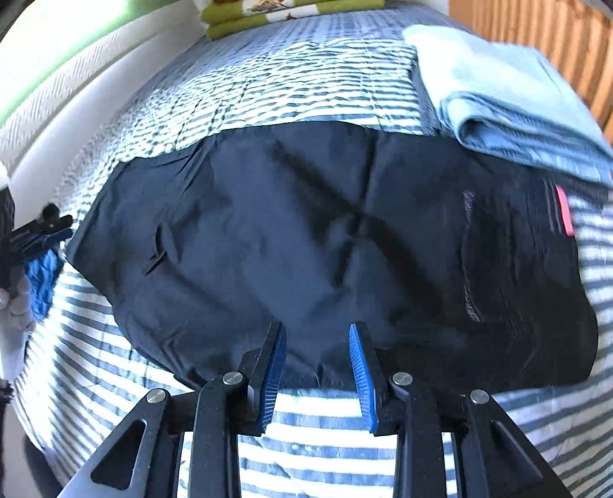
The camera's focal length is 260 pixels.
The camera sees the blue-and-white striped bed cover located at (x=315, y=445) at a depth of 13.9 centimetres.
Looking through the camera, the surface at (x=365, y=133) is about 23.5 centimetres away.
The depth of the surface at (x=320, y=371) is 15.5 centimetres.
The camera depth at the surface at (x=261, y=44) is 61.4 centimetres.
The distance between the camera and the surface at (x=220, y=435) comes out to 4.9 centimetres.
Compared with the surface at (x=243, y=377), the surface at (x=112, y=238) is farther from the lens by 21.2 centimetres.
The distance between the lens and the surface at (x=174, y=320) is 19.9 centimetres.
